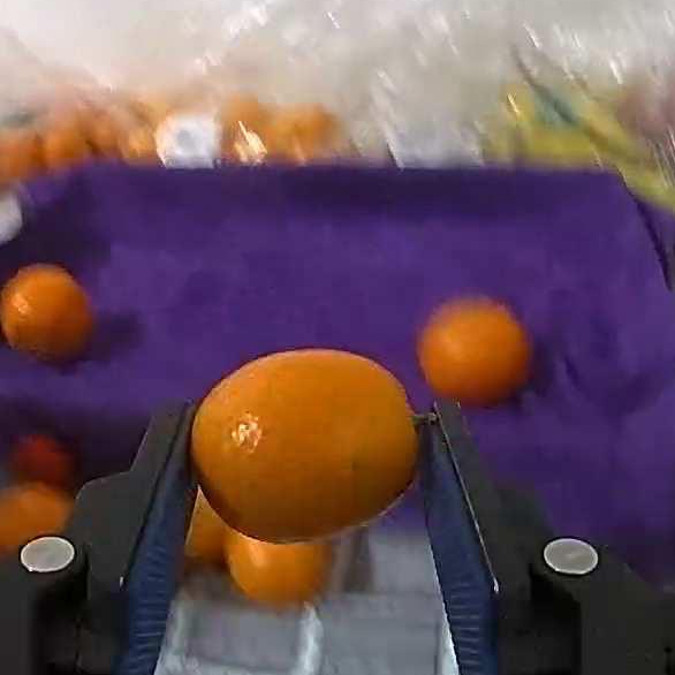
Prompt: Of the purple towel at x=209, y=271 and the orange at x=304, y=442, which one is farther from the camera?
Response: The purple towel

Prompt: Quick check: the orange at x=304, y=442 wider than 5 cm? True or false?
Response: False

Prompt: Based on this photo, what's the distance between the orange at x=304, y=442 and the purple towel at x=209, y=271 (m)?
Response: 0.277 m

